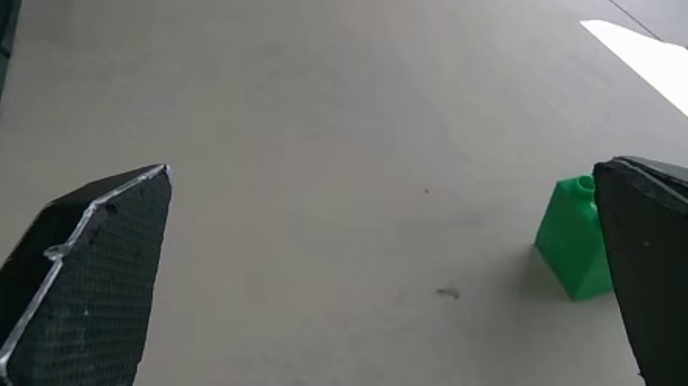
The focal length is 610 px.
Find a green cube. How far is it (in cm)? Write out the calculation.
Pixel: (576, 237)
Endpoints: (558, 181), (580, 299)
Span in pixels = sqrt((580 - 558)^2 + (299 - 181)^2) = 120 px
Real span ≈ 4.6 cm
Distance = focal length * real span / span in pixels = 610 * 4.6 / 120 = 23.4 cm
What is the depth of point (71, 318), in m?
0.065
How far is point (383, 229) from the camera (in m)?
0.259
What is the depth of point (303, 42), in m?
0.372
